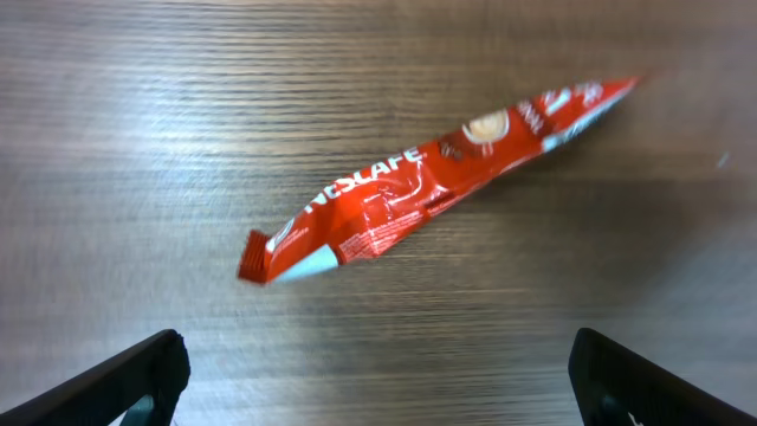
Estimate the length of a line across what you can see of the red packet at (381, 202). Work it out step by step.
Real size ≈ 14.5 cm
Endpoints: (253, 281), (572, 86)
Size in pixels = sqrt((572 - 253)^2 + (281 - 86)^2) = 374 px
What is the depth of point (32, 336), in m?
0.148
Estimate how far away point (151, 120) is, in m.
0.141
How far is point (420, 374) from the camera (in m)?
0.158
